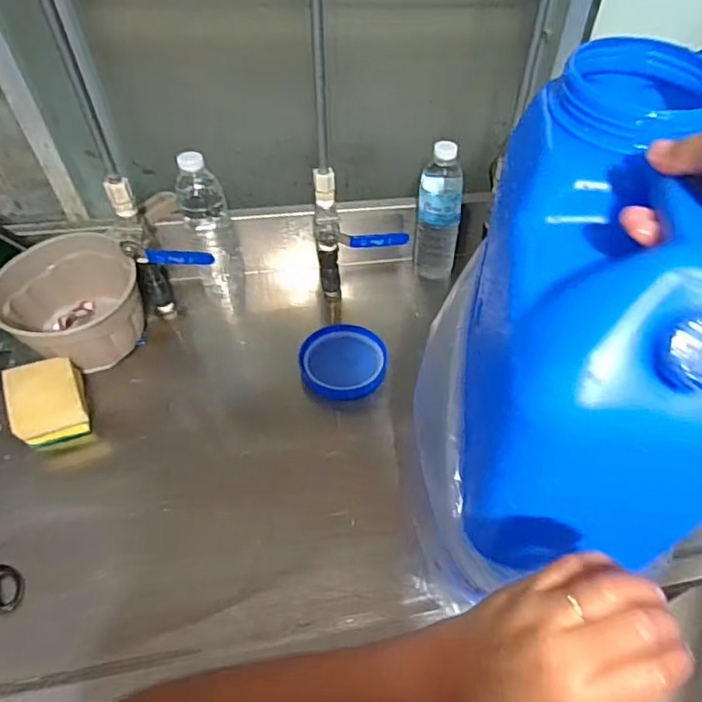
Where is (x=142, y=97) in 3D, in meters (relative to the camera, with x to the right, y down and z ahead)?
(-0.299, -0.365, 0.882)

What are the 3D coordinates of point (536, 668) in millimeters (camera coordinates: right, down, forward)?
(93, 158, 241)

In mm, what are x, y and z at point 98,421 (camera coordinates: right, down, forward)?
(-324, 99, 733)

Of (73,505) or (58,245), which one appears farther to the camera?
(58,245)

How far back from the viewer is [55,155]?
850 mm

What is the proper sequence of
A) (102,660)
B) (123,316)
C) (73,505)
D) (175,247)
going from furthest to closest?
(175,247)
(123,316)
(73,505)
(102,660)

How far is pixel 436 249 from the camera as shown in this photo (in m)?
0.876

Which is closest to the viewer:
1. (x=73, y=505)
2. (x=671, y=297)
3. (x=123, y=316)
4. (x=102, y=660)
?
(x=671, y=297)

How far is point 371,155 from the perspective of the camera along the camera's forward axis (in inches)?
36.38

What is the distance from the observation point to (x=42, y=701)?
515 mm

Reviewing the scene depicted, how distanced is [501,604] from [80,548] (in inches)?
20.09

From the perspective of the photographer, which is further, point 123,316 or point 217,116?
point 217,116

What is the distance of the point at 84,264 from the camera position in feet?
2.697

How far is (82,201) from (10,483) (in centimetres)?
44.6

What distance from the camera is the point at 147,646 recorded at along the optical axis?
551 millimetres

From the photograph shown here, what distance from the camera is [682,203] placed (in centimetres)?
27.8

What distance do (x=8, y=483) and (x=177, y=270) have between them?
16.09 inches

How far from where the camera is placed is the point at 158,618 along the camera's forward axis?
565 mm

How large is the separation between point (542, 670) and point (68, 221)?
0.900 m

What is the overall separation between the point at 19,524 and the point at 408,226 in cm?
66.1

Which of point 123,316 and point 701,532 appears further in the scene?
point 123,316

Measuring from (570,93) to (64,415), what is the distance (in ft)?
2.101

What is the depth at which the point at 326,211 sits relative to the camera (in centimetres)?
75.9
